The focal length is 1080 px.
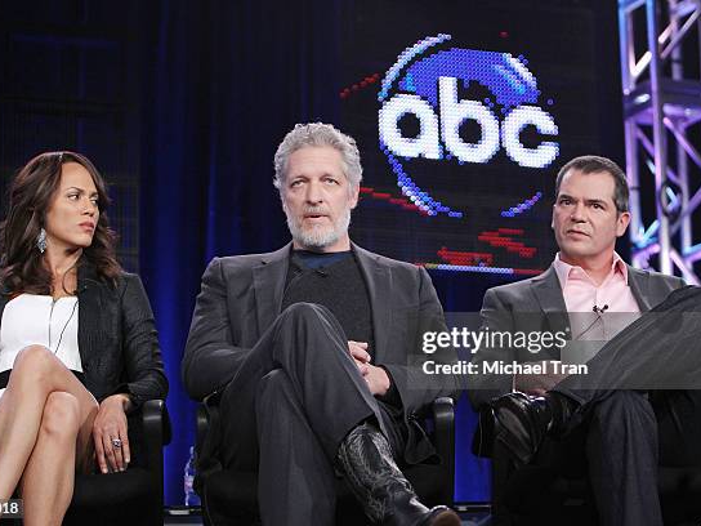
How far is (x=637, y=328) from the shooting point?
271 cm

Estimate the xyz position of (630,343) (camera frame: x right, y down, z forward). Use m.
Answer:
(0.69, 0.20, 2.68)

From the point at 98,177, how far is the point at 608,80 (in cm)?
320

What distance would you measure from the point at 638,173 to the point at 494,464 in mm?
3169

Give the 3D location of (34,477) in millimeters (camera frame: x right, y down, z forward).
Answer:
(-705, 478, 2409)

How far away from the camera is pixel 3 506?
7.75 ft

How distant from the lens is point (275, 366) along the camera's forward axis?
8.24 feet

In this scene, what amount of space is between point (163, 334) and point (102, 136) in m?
0.96

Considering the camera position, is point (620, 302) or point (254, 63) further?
point (254, 63)

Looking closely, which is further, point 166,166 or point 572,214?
point 166,166

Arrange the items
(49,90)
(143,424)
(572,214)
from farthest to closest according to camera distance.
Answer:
1. (49,90)
2. (572,214)
3. (143,424)

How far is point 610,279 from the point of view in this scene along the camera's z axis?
134 inches

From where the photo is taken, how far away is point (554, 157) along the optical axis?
5.21 metres

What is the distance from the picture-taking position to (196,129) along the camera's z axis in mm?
5116

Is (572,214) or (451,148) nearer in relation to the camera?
(572,214)

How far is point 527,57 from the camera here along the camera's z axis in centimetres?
528

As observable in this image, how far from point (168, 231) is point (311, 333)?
2.77m

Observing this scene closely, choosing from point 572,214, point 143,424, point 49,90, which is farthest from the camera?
point 49,90

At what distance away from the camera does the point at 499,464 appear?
2730 millimetres

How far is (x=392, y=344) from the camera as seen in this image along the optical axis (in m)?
2.97

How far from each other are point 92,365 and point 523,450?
1204mm

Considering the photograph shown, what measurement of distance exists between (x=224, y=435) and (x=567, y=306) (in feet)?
4.05

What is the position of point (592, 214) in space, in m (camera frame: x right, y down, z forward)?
(0.74, -0.15, 3.35)
